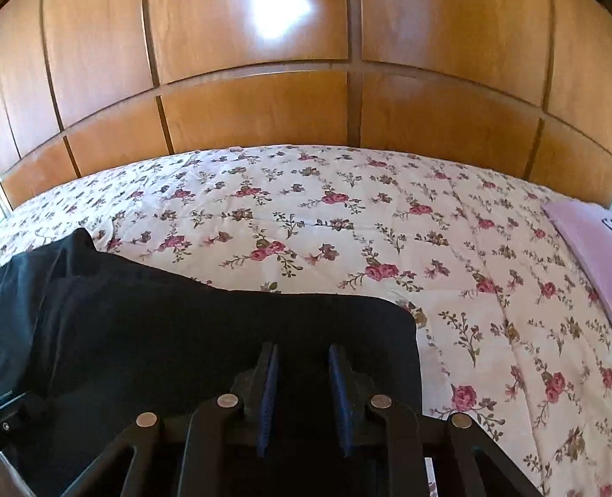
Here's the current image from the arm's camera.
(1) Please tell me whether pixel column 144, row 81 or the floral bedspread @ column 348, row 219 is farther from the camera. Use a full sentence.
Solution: Between pixel column 144, row 81 and the floral bedspread @ column 348, row 219, the more distant from the lens is pixel column 144, row 81.
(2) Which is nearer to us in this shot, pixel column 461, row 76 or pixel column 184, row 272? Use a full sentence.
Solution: Between pixel column 461, row 76 and pixel column 184, row 272, the lens is nearest to pixel column 184, row 272.
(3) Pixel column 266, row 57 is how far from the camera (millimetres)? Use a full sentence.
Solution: Pixel column 266, row 57 sits 370 millimetres from the camera.
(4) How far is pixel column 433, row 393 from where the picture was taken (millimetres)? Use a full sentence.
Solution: Pixel column 433, row 393 lies at roughly 121 millimetres from the camera.
